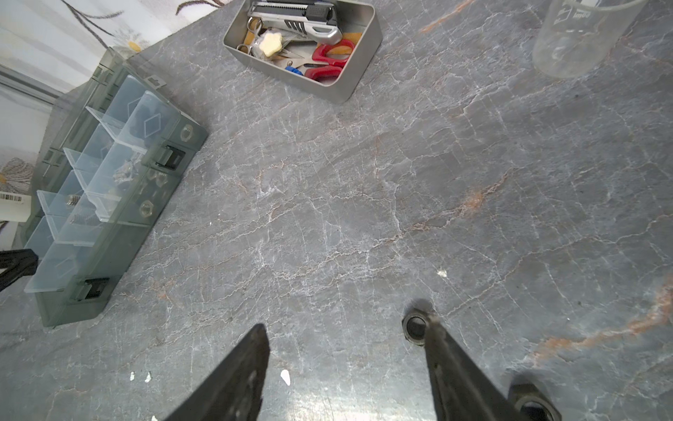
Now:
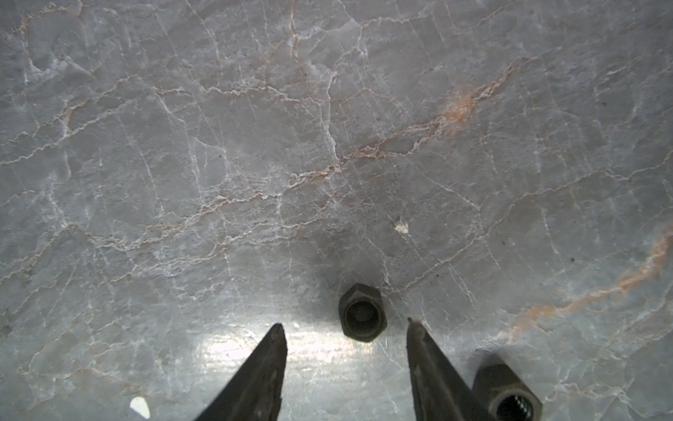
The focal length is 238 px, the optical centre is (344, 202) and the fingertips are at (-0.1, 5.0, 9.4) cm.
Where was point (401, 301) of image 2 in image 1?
[445, 324]
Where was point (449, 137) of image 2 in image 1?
[469, 217]
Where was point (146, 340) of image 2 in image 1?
[293, 333]
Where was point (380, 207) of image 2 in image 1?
[427, 259]
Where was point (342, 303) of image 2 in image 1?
[405, 321]
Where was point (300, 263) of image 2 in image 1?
[379, 293]
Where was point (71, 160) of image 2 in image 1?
[270, 232]
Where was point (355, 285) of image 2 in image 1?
[413, 310]
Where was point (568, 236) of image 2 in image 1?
[571, 284]
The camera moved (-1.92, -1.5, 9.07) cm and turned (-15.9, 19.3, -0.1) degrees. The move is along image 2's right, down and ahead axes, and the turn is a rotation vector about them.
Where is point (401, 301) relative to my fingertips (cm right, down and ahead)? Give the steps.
In image 1: (445, 324)
Lens distortion: small
Without the rotation = (445, 324) rotated by (15.9, -19.3, 0.1) degrees = (354, 243)
Parallax in y = 243 - 301 = -58 px
Pixels from centre = 243 - 202 = 41 px
Depth = (focal length · move down - pixels from centre · move ahead) / parallax = (238 · (-1.5) - 41 · 9.07) / (-58) = (-357 - 371.87) / (-58) = -728.87 / (-58) = 12.6 cm
Right of the camera ≈ 3.0 cm
Down from the camera ≈ 4.9 cm
From the fingertips = (right, down, depth) - fingertips = (3.0, 4.9, 12.6) - (-0.1, 5.0, 9.4) = (3.1, -0.1, 3.2) cm
Between the fingers? no
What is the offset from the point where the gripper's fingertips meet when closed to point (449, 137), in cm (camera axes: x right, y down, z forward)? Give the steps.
In image 1: (469, 217)
Lens distortion: small
Without the rotation = (469, 217) rotated by (15.9, -19.3, 0.1) degrees = (380, 152)
Parallax in x = 380 - 449 = -69 px
Pixels from centre = 380 - 344 = 36 px
Depth = (focal length · move right - pixels from centre · move ahead) / parallax = (238 · (-1.92) - 36 · 9.07) / (-69) = (-456.96 - 326.52) / (-69) = -783.48 / (-69) = 11.4 cm
Right of the camera ≈ 5.0 cm
Down from the camera ≈ -2.9 cm
From the fingertips = (right, down, depth) - fingertips = (5.0, -2.9, 11.4) - (-0.1, 5.0, 9.4) = (5.1, -7.9, 2.0) cm
Between the fingers? no
